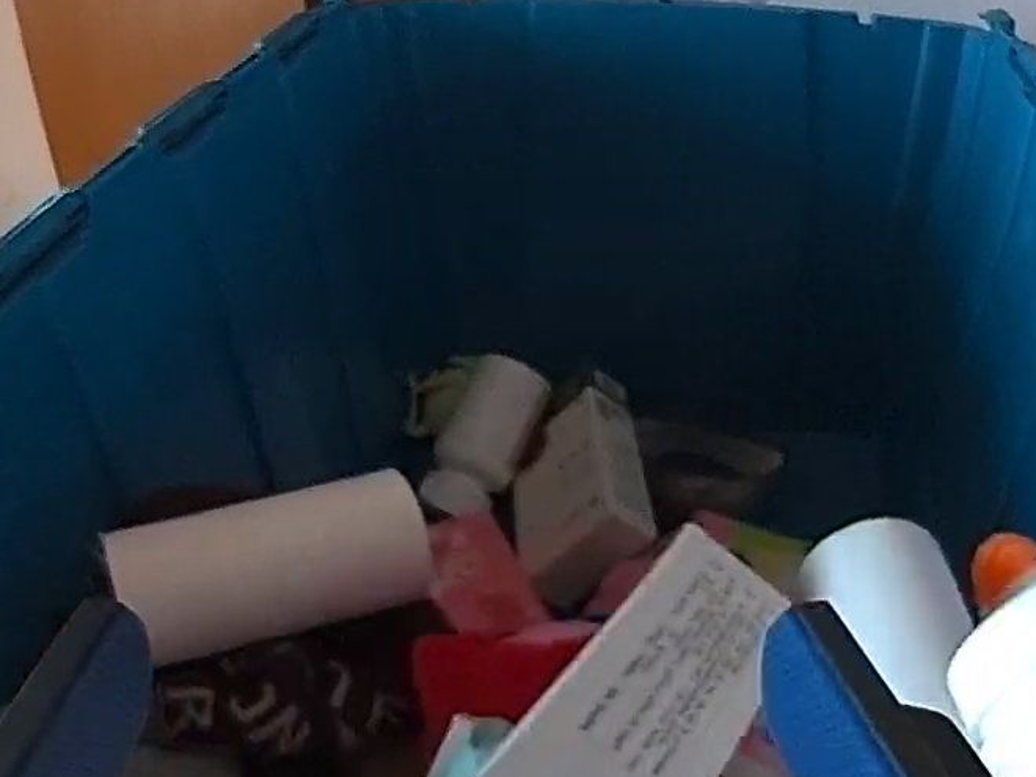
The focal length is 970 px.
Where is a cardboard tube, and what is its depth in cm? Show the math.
Position in the image: (281, 565)
Edges: (255, 501), (285, 634)
Apparent size = √((285 − 255)² + (634 − 501)²) = 136 px
Physical size ≈ 4.2 cm
Distance = focal length × physical size ÷ apparent size = 970 × 4.2 ÷ 136 = 30.0 cm
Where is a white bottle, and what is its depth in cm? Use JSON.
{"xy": [481, 445], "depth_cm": 57.7}
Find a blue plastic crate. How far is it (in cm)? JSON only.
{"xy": [856, 239], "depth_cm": 55.7}
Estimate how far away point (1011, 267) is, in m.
0.394
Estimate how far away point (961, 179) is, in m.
0.477
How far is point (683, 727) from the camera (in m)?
0.193
